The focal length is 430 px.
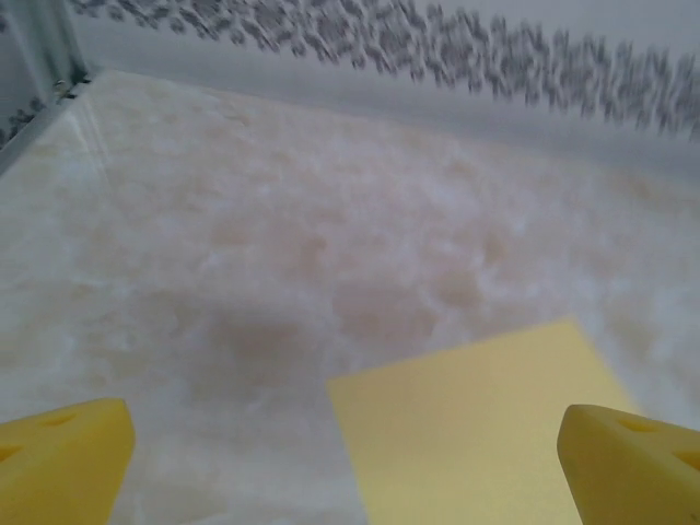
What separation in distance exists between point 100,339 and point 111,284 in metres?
0.041

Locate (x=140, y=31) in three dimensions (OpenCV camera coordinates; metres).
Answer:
(-0.198, -0.230, 0.417)

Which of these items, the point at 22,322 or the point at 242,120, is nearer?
the point at 22,322

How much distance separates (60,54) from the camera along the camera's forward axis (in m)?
0.423

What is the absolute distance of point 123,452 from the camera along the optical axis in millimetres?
91

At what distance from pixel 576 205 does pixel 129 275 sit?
387 mm

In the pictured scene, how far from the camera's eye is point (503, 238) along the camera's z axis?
0.359 meters

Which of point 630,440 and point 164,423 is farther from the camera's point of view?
point 164,423

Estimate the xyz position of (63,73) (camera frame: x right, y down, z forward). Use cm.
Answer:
(-28.1, -19.4, 42.9)

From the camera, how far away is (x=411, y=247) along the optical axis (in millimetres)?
338

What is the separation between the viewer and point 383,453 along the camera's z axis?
0.238 m

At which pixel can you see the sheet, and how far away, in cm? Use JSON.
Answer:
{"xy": [482, 427], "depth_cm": 25.6}

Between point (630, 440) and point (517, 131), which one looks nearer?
point (630, 440)

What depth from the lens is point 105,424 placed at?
0.085 metres

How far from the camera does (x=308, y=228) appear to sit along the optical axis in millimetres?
336

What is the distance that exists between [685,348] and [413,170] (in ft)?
0.834

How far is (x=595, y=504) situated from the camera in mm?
82

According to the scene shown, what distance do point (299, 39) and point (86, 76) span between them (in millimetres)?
227
